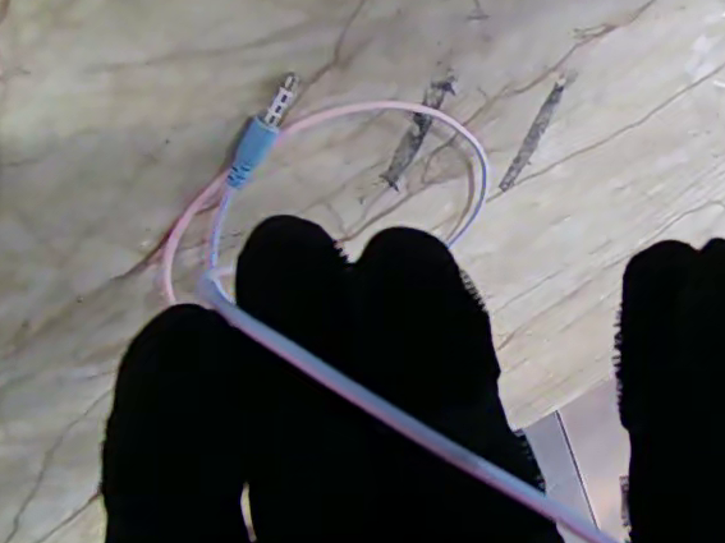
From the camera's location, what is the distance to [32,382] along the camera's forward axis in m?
0.217

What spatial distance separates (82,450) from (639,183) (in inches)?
9.91

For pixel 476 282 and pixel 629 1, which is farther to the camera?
pixel 476 282

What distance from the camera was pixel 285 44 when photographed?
0.172 meters

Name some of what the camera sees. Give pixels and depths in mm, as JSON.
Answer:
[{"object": "blue plug", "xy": [257, 145], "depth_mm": 188}]

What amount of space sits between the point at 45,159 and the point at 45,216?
1.6 centimetres

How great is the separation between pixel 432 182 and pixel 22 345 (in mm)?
125

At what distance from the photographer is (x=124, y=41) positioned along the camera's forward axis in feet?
0.510

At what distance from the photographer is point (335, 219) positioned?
0.227 meters

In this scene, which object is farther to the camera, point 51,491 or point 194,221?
point 51,491

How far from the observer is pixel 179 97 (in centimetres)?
17.1

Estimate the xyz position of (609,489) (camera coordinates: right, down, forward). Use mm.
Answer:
(212, 190, 568)

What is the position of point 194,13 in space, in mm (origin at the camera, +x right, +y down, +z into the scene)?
(-32, -53, 157)

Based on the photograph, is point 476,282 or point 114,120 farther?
point 476,282

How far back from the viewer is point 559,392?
1.674 feet

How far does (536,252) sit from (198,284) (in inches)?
6.22

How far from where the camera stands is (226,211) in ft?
0.669

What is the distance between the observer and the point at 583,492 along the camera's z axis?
0.562 metres
